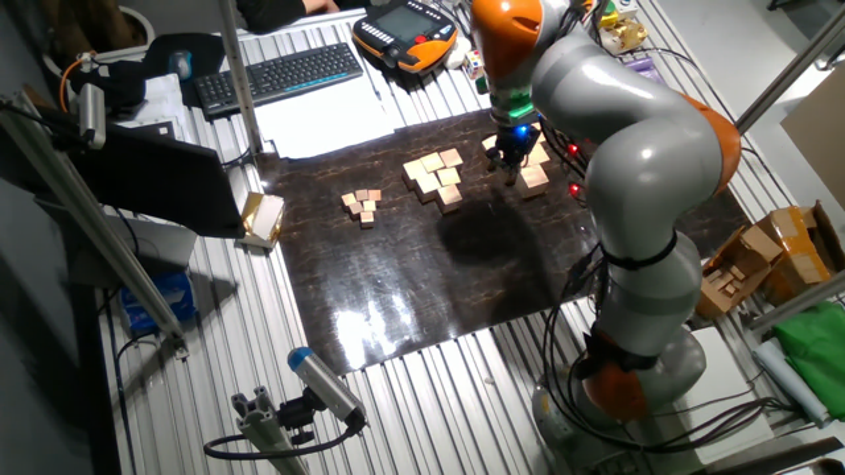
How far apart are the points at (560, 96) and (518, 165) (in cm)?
44.0
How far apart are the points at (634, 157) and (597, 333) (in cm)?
32.7
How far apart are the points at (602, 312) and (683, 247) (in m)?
0.176
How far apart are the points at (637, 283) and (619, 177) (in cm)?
18.6
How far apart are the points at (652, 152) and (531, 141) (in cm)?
54.8
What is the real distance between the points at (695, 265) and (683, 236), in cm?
4.7
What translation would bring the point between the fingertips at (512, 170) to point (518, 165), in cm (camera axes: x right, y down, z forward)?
0.8, -0.9, -2.4
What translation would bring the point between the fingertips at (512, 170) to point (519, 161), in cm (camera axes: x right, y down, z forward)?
1.0, -1.7, -3.2
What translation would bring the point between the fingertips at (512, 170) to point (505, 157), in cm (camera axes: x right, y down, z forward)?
-2.3, -2.4, -4.1
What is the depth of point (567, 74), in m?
0.883
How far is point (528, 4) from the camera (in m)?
0.988
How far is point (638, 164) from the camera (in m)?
0.754
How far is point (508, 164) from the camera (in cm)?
130.4
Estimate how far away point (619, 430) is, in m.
0.991
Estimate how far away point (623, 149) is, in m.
0.774
